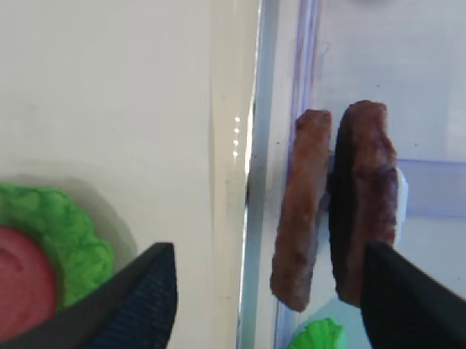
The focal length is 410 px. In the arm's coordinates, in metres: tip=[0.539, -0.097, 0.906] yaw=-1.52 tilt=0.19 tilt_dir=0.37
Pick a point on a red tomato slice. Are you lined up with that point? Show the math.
Red tomato slice: pixel (27, 271)
Spot straight below the gripper: (273, 237)
Offset right in the image ≈ -0.134 m
Offset up in the image ≈ -0.041 m
Image right, in the arm's axes = (cos(yaw), sin(yaw)) = (cos(-1.52), sin(-1.52)) = (0.051, -0.999)
Image up, in the arm's axes = (-sin(yaw), cos(yaw)) = (0.999, 0.051)
Move = offset right × image right + offset up × image up = -0.134 × (0.051, -0.999) + (-0.041) × (0.999, 0.051) = (-0.048, 0.132) m
Goal = tip + move = (0.539, -0.097) + (-0.048, 0.132) = (0.491, 0.035) m
Length of the move = √((-0.048)² + 0.132²) = 0.140 m
Lined up (within 0.02 m)? 0.140 ≥ 0.02, so no
